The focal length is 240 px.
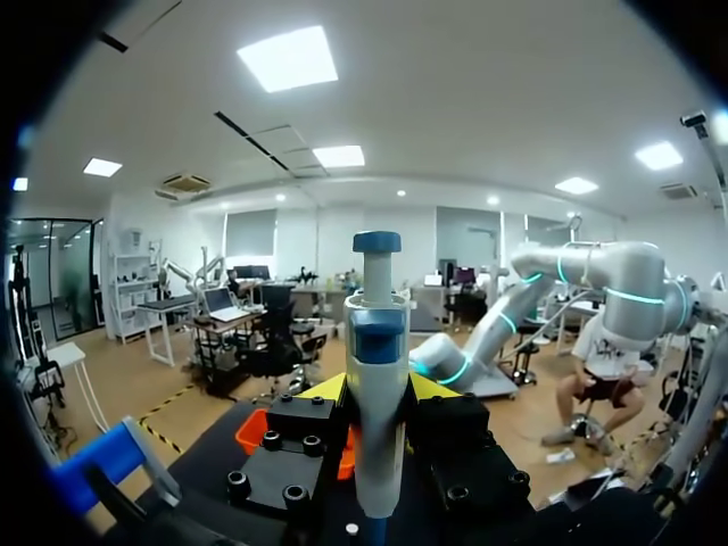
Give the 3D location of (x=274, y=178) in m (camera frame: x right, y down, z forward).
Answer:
(-1.665, -1.762, 3.470)

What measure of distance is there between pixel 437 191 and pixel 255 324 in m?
3.63

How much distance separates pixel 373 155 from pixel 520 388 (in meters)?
3.28

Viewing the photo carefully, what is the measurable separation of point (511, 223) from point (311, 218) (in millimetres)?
4743

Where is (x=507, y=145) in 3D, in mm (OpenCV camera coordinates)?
(1503, -1587, 2110)

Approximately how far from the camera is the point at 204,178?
2.88 m

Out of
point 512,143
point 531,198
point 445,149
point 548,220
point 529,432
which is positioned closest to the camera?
point 529,432

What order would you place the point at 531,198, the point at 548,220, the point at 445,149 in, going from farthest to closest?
the point at 548,220
the point at 531,198
the point at 445,149

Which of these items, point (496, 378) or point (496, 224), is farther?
point (496, 224)

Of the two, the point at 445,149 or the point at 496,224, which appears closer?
the point at 445,149

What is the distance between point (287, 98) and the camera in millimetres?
1479

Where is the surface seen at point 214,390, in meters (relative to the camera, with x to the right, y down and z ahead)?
(-1.599, 1.054, 1.839)

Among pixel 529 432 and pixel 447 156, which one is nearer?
pixel 529 432

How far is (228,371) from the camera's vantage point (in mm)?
2163

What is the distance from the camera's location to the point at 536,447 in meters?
1.15

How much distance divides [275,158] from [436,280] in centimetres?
383.9

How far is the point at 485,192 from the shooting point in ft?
12.28

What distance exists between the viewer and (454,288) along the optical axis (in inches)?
193.63

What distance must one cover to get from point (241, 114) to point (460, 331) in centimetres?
455.7

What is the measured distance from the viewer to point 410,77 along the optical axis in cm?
128.8

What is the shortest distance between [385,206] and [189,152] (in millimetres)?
3994

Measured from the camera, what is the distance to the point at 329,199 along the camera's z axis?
469.9 cm

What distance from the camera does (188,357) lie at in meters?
2.24
